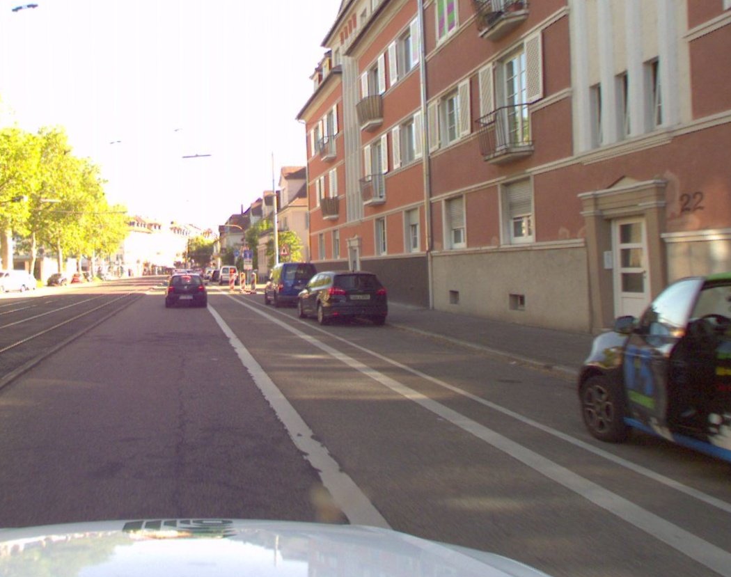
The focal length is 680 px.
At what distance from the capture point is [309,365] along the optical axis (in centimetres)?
1090

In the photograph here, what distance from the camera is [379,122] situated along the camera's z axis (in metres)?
27.9

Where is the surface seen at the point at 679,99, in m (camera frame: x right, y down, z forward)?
(4.78, -3.05, 12.79)

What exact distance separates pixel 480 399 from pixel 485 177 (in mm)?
11780

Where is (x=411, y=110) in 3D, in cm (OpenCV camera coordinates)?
(131, -613, 2474)

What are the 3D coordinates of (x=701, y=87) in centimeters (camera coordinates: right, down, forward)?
(489, -310, 1230)

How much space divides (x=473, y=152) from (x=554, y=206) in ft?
14.2

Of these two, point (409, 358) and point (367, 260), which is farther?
point (367, 260)

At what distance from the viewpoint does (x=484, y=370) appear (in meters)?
11.2

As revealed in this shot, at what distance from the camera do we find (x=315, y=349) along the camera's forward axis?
13215 millimetres

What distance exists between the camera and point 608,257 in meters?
14.8

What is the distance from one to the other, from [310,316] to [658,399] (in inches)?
657

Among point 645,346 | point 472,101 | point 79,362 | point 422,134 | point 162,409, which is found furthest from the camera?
point 422,134

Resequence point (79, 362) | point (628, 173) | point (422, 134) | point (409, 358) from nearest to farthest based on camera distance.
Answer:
point (79, 362) → point (409, 358) → point (628, 173) → point (422, 134)

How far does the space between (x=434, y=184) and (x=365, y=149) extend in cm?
777

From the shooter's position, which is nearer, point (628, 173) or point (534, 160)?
point (628, 173)

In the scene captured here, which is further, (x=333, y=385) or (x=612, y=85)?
(x=612, y=85)

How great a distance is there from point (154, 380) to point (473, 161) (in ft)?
43.9

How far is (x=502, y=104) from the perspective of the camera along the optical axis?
60.7 feet

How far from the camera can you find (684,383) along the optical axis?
595 centimetres

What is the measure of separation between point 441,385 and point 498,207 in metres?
10.2

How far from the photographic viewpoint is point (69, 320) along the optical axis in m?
17.9

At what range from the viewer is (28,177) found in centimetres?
4397
